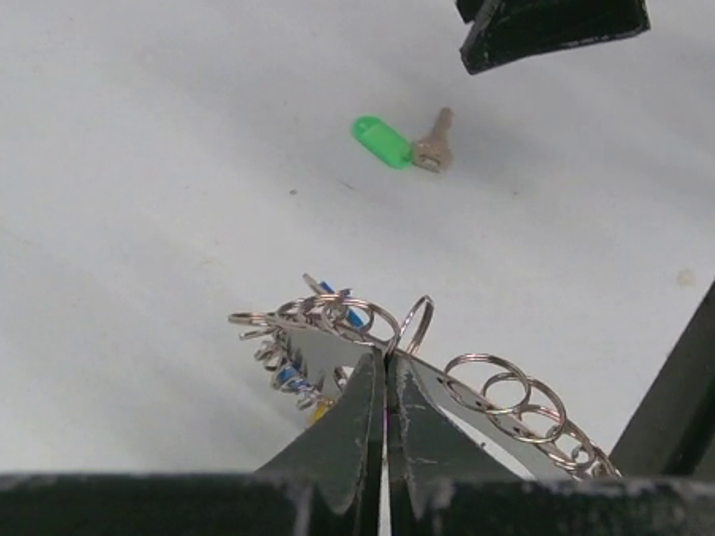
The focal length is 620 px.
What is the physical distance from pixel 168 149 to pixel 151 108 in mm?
37

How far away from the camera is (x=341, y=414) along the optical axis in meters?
0.104

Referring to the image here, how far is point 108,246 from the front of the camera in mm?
385

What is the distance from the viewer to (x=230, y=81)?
0.439 meters

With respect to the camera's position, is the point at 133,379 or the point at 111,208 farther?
the point at 111,208

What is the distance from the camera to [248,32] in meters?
0.458

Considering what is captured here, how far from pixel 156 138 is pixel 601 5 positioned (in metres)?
0.286

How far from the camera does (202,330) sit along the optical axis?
0.363 m

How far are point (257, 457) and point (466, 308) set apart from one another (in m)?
0.148

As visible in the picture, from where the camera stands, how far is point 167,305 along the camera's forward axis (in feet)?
1.212

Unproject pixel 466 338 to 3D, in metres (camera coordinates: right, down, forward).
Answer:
(0.065, 0.042, 0.363)

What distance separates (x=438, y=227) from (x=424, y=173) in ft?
0.134

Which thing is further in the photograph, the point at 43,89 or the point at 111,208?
the point at 43,89

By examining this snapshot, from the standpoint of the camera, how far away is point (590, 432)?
0.342 m

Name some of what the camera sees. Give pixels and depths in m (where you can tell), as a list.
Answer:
- green-tagged key (401, 146): 0.416 m
- keyring (514, 394)

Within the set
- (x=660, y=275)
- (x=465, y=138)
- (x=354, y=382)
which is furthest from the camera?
(x=465, y=138)

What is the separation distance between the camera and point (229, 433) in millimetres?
339

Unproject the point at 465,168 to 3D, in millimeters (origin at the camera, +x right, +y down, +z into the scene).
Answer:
(72, -66, 413)
